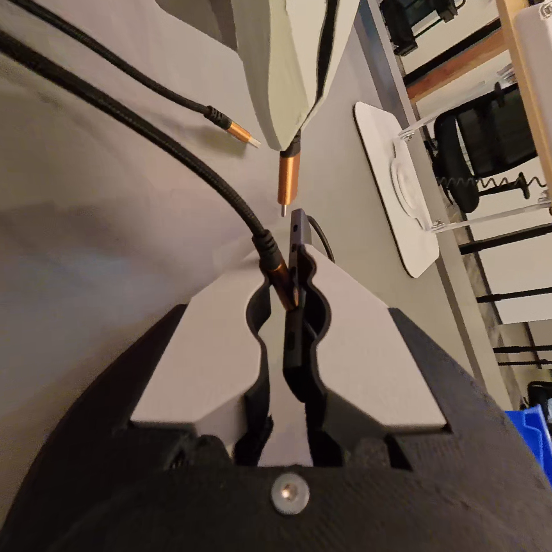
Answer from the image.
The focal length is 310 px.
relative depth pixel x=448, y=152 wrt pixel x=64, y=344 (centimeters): 156.0
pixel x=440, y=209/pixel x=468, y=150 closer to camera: pixel x=440, y=209
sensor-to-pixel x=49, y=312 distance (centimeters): 11.6
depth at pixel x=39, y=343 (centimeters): 11.2
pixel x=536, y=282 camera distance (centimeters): 376.8
